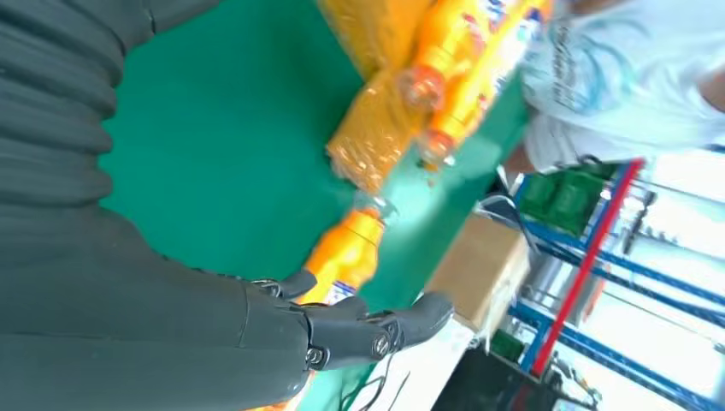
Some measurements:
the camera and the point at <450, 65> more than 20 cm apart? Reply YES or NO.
YES
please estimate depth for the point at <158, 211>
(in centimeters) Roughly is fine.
about 31 cm
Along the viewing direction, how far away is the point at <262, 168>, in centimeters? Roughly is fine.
about 37 cm
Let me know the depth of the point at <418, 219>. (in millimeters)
about 640 mm
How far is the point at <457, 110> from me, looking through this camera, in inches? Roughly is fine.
about 20 in
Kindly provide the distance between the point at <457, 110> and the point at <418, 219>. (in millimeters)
about 211 mm
